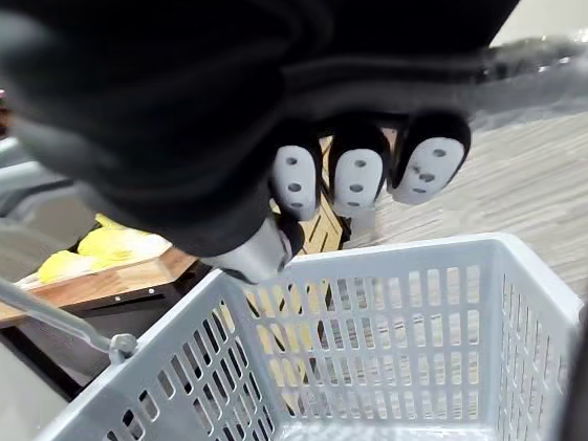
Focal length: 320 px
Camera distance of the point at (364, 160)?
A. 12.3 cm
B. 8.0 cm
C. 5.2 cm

B

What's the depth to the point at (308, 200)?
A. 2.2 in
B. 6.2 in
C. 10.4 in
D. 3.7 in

D

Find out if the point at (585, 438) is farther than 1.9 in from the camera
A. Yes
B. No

A

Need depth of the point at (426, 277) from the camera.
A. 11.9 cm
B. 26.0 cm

B

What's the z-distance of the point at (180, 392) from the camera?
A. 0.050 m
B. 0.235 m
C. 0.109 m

B

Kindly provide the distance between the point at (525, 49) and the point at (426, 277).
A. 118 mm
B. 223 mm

B

